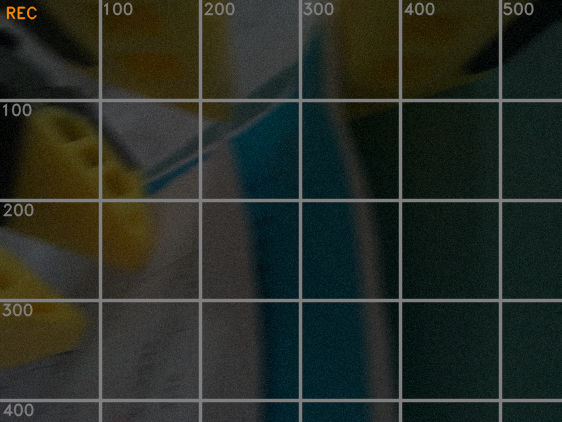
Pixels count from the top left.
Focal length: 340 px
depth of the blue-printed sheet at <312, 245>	7.6 cm
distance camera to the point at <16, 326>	8.3 cm
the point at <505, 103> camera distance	6.3 cm
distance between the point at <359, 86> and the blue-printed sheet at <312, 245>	3.5 cm
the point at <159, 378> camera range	9.3 cm
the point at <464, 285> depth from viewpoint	5.5 cm
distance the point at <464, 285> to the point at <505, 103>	3.5 cm
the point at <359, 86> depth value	7.0 cm
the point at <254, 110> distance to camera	12.2 cm
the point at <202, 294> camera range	9.7 cm
